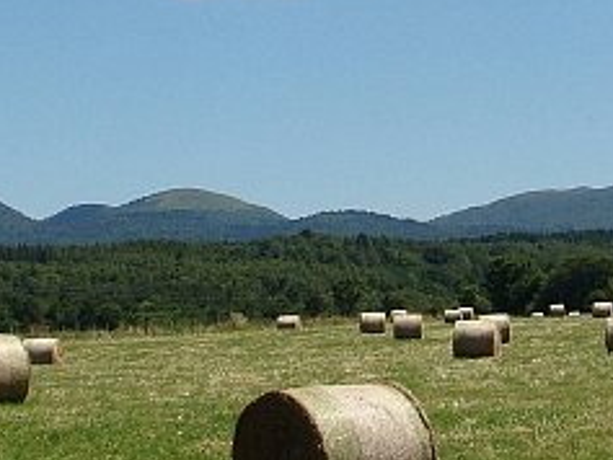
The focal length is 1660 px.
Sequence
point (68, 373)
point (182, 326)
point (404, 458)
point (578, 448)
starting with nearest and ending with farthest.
point (404, 458), point (578, 448), point (68, 373), point (182, 326)

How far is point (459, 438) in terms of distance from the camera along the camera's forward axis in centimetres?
1960

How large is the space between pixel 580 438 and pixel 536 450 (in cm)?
127

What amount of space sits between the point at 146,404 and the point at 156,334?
35.3 metres

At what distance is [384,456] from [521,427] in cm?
709

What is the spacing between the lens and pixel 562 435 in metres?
19.5

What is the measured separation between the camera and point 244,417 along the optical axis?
14599 mm

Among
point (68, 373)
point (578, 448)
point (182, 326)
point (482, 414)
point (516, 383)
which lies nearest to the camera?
point (578, 448)

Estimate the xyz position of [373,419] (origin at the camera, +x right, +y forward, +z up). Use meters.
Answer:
(0.57, 13.94, -1.59)

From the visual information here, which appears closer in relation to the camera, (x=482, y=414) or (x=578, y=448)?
(x=578, y=448)

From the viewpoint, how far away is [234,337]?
56189mm

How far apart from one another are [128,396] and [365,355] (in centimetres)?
1338

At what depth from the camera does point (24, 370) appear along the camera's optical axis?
27048 millimetres

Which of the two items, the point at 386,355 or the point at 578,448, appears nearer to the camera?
the point at 578,448

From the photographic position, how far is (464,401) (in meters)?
24.7

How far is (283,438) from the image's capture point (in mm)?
14033

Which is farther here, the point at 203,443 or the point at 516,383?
the point at 516,383

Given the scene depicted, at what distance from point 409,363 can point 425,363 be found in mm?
343

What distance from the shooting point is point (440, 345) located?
45.4 m

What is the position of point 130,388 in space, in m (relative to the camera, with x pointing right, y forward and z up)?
(-3.06, 29.59, -2.79)

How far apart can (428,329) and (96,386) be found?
28.5m

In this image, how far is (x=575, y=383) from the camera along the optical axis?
2800 centimetres

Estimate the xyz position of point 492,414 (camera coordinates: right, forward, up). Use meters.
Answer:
(2.51, 22.27, -2.49)
